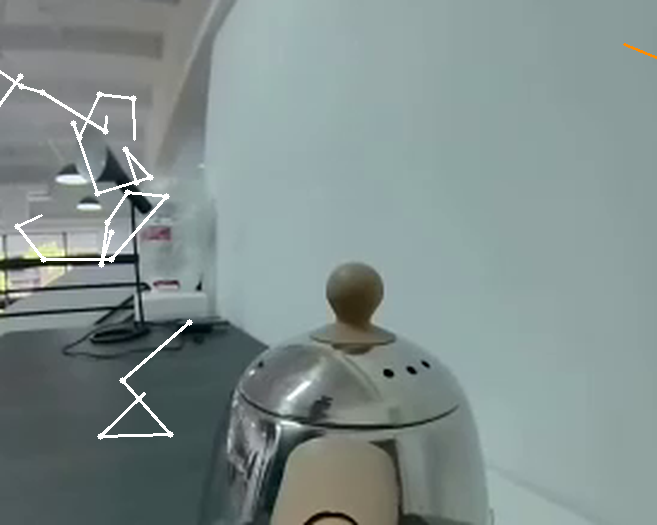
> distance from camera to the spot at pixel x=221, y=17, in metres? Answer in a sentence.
From the viewpoint of this photo, the spot at pixel x=221, y=17 is 1.64 m away.
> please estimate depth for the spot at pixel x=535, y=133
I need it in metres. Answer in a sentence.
The camera sees the spot at pixel x=535, y=133 at a depth of 0.35 m.
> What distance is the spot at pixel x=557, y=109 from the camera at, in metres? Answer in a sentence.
Looking through the camera, the spot at pixel x=557, y=109 is about 0.33 m away.
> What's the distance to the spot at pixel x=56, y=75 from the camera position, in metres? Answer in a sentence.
Along the camera's viewing axis, the spot at pixel x=56, y=75 is 4.12 m out.
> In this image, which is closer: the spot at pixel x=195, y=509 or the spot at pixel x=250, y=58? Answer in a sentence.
The nearer to the camera, of the spot at pixel x=195, y=509 and the spot at pixel x=250, y=58, is the spot at pixel x=195, y=509.
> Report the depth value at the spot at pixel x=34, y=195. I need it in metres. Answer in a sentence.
Looking through the camera, the spot at pixel x=34, y=195 is about 5.07 m away.
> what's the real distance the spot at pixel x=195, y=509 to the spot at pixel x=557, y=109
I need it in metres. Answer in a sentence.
distance from the spot at pixel x=195, y=509 to the spot at pixel x=557, y=109 is roughly 0.52 m
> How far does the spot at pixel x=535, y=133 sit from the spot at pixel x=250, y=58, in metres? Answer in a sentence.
The distance from the spot at pixel x=250, y=58 to the spot at pixel x=535, y=133 is 1.16 m.
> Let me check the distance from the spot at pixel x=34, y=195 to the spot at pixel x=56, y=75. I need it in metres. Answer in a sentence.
A straight line from the spot at pixel x=34, y=195 to the spot at pixel x=56, y=75 would be 2.06 m long.
